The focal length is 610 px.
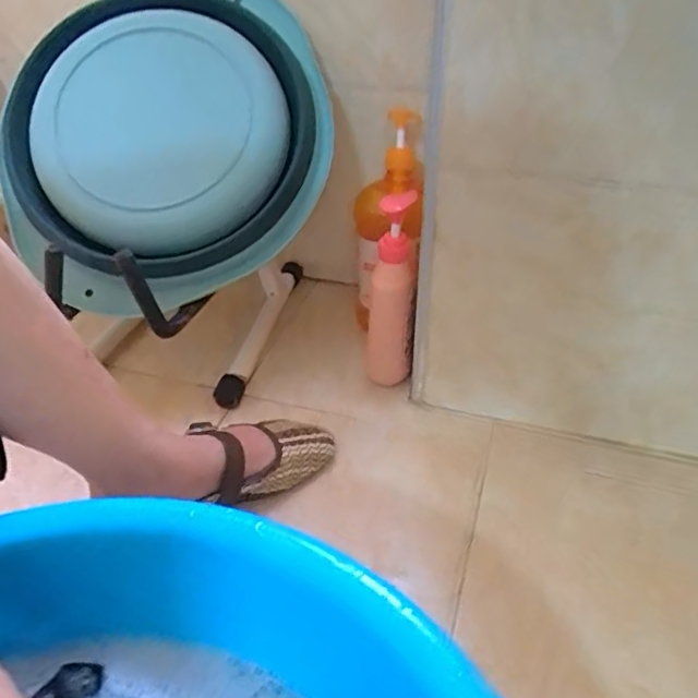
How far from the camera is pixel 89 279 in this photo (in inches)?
25.79

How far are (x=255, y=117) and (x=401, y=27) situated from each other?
0.182m

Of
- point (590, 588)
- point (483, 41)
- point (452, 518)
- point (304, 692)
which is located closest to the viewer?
point (304, 692)

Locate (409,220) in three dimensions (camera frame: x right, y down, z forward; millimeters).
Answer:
(71, -150, 711)

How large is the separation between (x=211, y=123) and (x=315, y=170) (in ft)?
0.416

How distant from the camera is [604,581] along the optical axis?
0.536 meters

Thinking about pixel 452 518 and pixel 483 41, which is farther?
pixel 452 518

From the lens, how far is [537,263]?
0.611 meters

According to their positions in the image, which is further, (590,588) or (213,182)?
(213,182)

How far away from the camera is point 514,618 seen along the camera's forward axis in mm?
515

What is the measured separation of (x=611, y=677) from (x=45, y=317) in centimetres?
49.8

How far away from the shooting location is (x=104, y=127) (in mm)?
675

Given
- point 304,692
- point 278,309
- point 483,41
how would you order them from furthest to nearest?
point 278,309 > point 483,41 > point 304,692

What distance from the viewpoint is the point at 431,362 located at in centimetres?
68.6

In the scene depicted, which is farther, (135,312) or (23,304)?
(135,312)

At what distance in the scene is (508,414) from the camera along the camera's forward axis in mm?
685

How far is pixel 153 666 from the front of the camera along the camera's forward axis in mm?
401

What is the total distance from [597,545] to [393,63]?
22.77 inches

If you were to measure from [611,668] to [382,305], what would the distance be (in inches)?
15.39

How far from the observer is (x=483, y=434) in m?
0.673

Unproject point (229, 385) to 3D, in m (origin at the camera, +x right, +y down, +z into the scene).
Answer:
(-0.138, 0.042, 0.702)

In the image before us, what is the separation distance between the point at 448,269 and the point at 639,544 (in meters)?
0.316

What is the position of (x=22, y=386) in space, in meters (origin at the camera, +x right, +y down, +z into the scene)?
(-0.221, 0.026, 0.413)
